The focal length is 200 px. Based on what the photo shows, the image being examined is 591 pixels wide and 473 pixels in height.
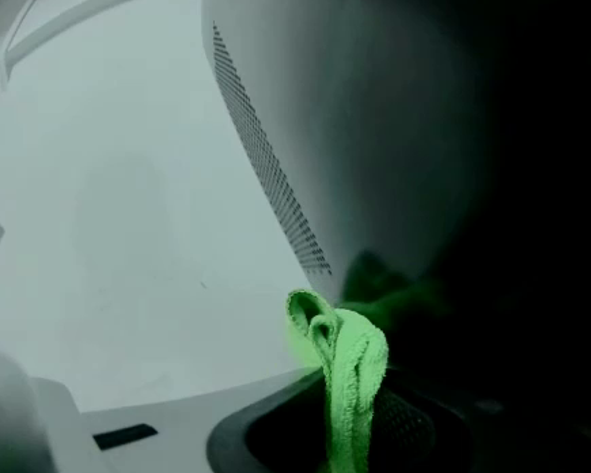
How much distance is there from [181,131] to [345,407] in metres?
0.53

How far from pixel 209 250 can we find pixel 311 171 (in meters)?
0.35

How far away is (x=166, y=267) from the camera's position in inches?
14.57

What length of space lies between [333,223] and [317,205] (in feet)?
0.04

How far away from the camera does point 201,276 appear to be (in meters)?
0.38

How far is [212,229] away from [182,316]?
17.2 cm

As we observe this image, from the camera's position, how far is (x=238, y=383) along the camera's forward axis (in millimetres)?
350

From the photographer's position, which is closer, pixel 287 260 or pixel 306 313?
pixel 306 313

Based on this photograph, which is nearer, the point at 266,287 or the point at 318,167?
the point at 318,167

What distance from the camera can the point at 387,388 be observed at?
0.217 ft

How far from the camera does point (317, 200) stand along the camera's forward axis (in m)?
0.10

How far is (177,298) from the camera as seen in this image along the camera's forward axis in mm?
365

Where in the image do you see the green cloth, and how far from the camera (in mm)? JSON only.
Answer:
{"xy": [345, 392], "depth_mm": 72}

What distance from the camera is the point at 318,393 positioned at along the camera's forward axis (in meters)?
0.08

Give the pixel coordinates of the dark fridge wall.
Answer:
(587, 201)

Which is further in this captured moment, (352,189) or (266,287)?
(266,287)

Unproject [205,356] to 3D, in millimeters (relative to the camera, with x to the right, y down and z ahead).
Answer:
(-182, 221, 352)

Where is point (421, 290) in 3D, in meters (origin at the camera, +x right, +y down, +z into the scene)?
(0.039, 0.016, 0.054)

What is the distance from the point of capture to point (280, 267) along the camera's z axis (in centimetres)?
41.6
